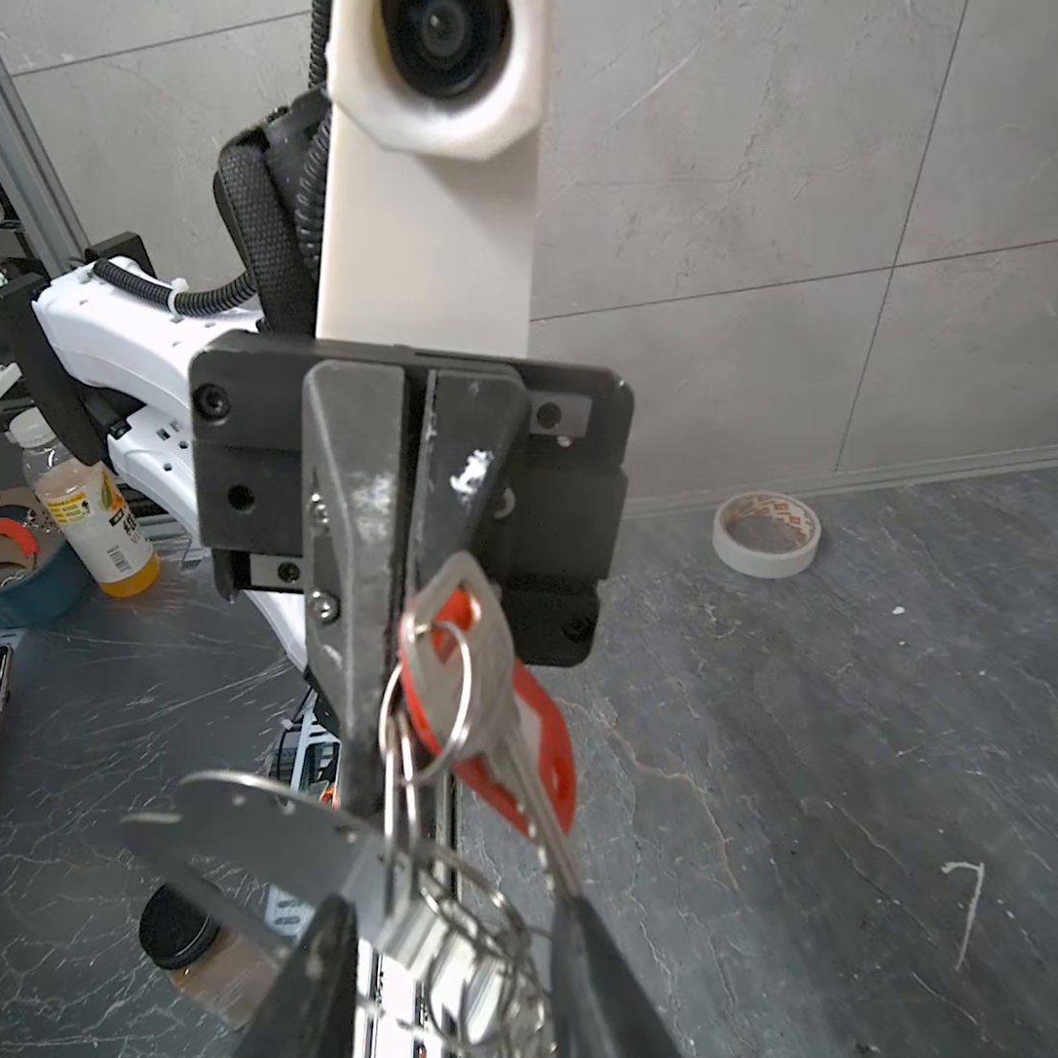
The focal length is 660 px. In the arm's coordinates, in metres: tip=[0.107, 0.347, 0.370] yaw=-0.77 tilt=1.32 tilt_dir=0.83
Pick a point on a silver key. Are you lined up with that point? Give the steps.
Silver key: at (477, 662)
Spot straight below the gripper: (446, 924)
Offset right in the image ≈ 0.007 m
Offset up in the image ≈ 0.025 m
Image right, in the arm's axes = (cos(yaw), sin(yaw)) = (cos(-0.77), sin(-0.77)) = (0.718, -0.696)
Image up, in the arm's axes = (-sin(yaw), cos(yaw)) = (0.696, 0.718)
Move = offset right × image right + offset up × image up = 0.007 × (0.718, -0.696) + 0.025 × (0.696, 0.718) = (0.022, 0.013) m
New position = tip + move = (0.107, 0.347) + (0.022, 0.013) = (0.129, 0.360) m
Length of the move = √(0.022² + 0.013²) = 0.026 m
Lined up (within 0.02 m)? 0.026 ≥ 0.02, so no
